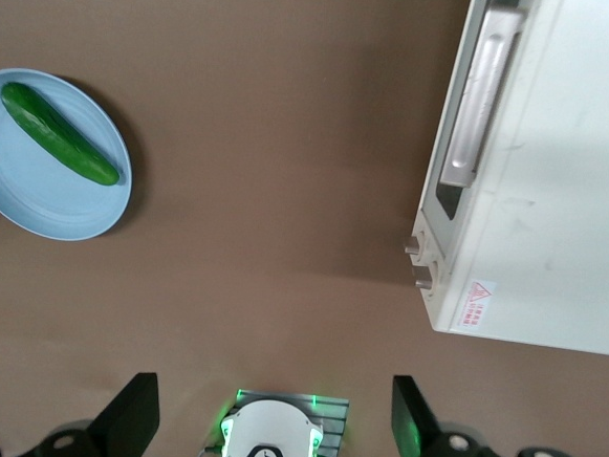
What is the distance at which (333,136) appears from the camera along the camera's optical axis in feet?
1.685

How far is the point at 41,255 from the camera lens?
0.617m

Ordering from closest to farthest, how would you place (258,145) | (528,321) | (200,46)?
1. (528,321)
2. (200,46)
3. (258,145)

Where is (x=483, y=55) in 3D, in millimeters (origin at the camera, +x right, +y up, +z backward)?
(132, 128, -297)

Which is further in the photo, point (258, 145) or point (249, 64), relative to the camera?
point (258, 145)

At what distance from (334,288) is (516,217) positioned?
1.071ft

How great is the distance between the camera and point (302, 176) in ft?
1.768

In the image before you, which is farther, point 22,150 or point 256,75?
point 22,150

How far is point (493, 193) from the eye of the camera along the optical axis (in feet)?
1.052

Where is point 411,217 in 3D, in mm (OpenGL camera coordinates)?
(147, 15, -554)

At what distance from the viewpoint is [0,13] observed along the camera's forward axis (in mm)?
476

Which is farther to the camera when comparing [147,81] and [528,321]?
[147,81]

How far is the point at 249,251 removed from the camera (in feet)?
1.943

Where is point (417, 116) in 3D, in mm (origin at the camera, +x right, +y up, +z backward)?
(139, 137, -497)

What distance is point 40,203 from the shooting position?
0.571 meters

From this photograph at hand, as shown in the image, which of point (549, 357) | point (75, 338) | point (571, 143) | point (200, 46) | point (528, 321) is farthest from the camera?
point (75, 338)

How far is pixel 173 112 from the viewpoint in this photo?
1.683ft

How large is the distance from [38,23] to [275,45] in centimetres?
28.0

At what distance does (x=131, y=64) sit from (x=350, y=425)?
2.227 ft

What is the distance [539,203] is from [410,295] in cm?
31.3

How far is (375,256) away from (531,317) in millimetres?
244

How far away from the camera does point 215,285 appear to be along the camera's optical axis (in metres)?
0.621

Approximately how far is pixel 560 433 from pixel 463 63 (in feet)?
2.233
